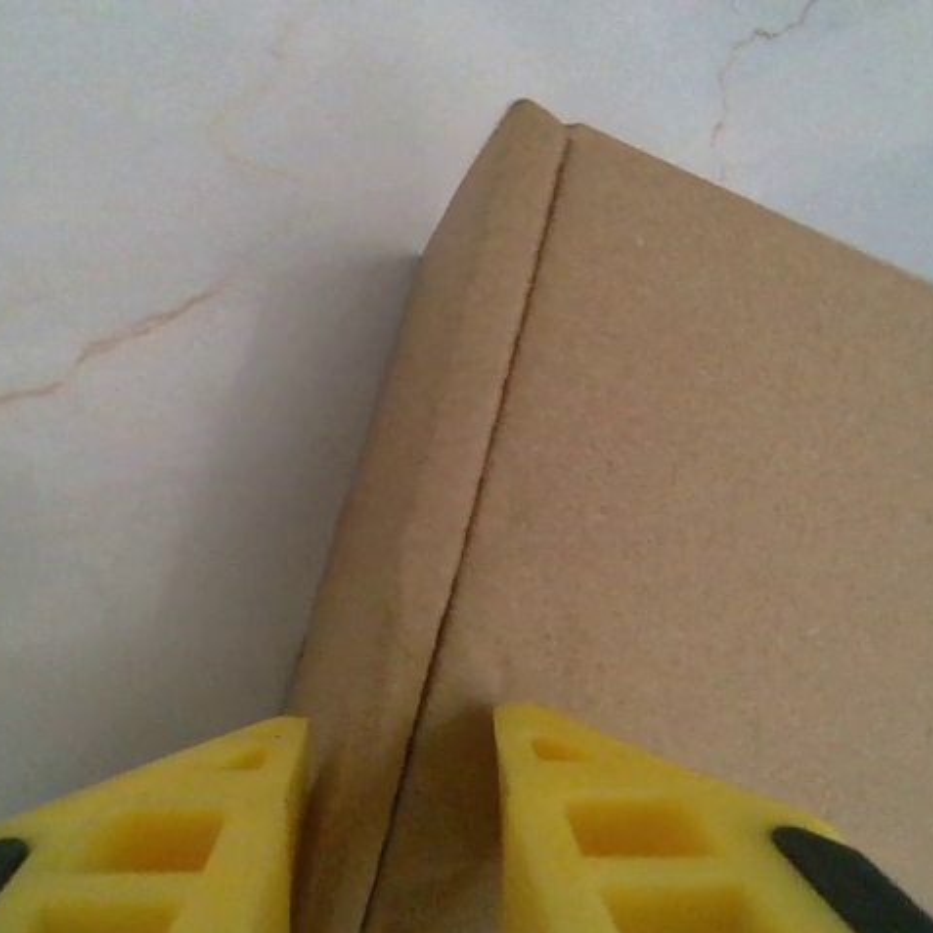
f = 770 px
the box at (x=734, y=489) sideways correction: 1.8 inches to the right
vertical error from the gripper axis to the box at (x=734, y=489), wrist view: 1.0 inches up
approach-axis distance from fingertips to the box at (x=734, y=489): 0.9 inches
